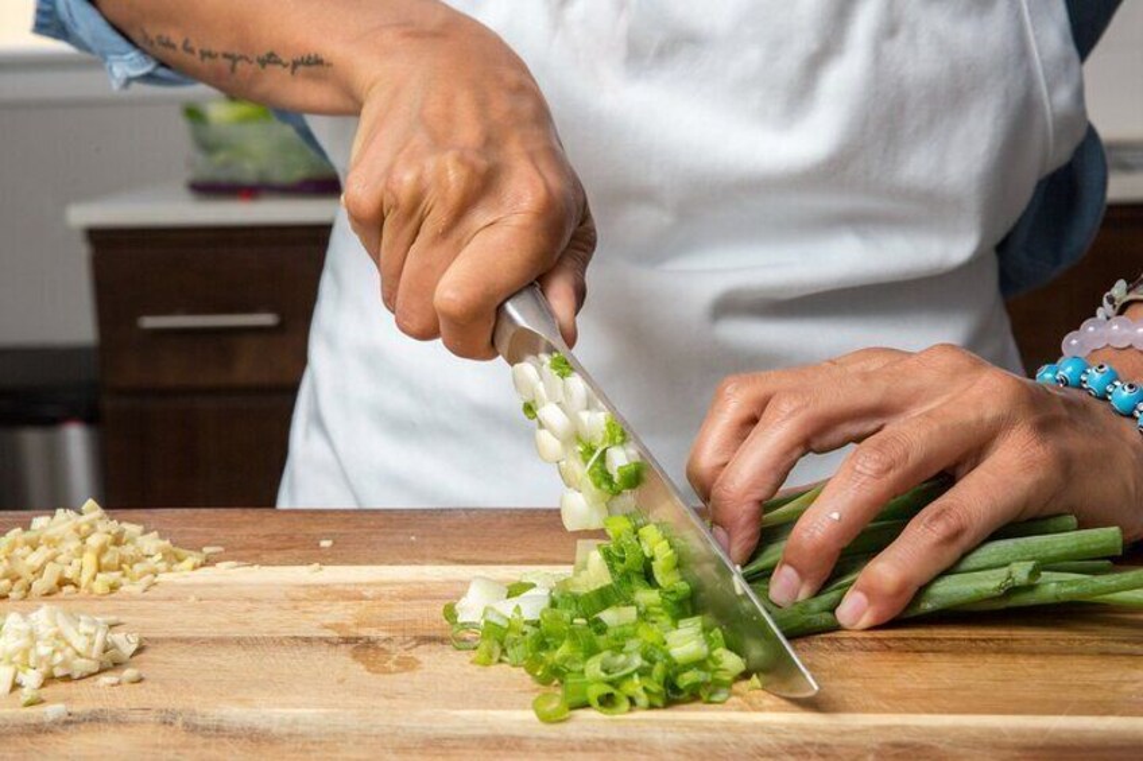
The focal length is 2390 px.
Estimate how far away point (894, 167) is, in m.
1.159
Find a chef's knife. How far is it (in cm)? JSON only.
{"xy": [675, 516], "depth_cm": 98.7}
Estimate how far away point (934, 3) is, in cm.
115.0
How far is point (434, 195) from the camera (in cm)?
103.6
